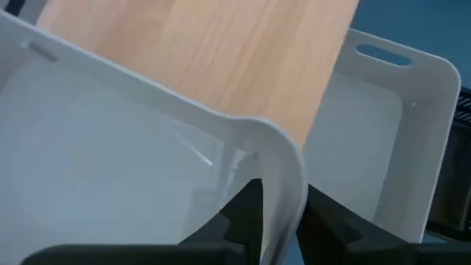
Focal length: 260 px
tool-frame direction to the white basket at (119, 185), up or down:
Down
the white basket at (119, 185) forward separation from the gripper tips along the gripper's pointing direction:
5 centimeters
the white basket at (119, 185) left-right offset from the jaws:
Left: 10 centimeters
